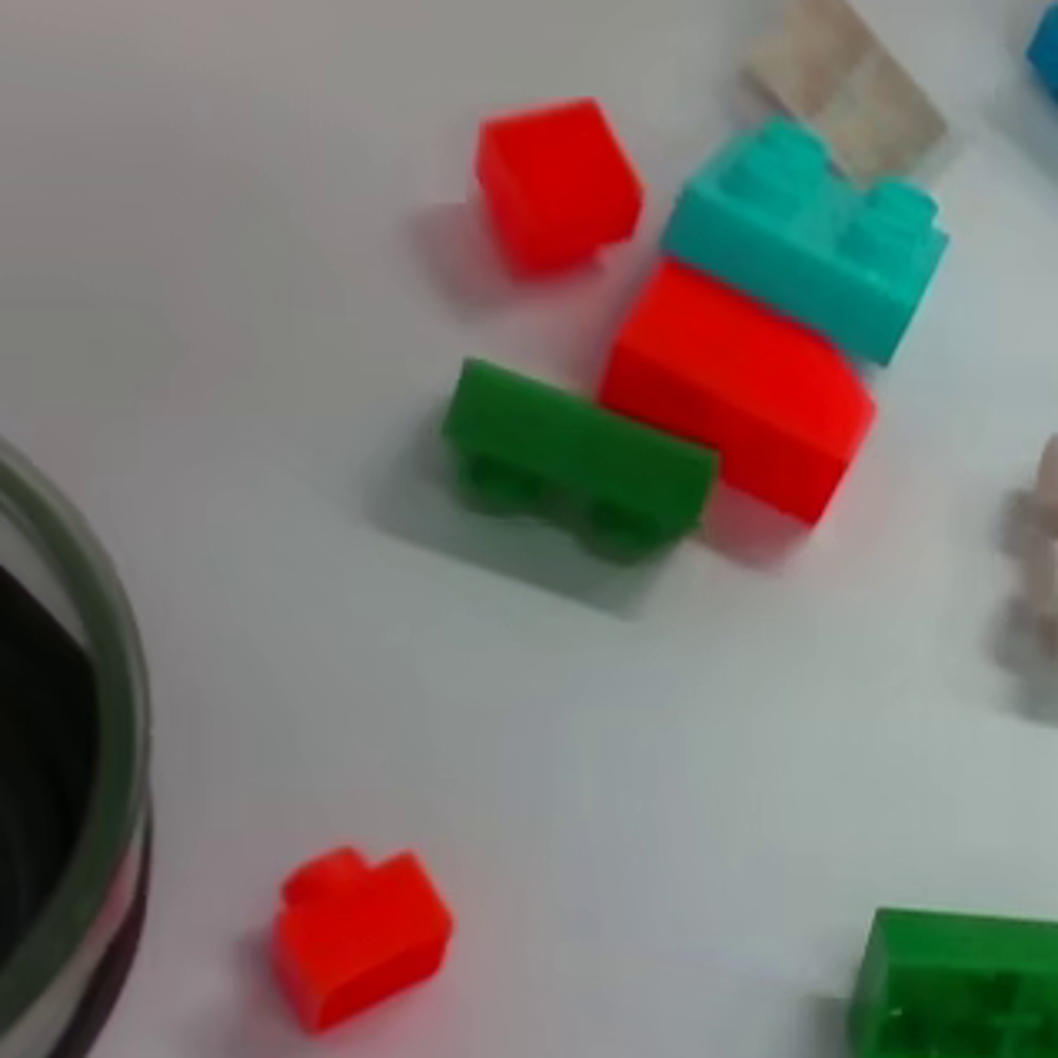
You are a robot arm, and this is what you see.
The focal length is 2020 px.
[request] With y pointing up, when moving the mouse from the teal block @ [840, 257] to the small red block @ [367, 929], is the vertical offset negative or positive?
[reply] negative
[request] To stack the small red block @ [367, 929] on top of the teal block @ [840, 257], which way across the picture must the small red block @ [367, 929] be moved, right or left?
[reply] right
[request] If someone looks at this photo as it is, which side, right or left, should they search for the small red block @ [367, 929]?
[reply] left
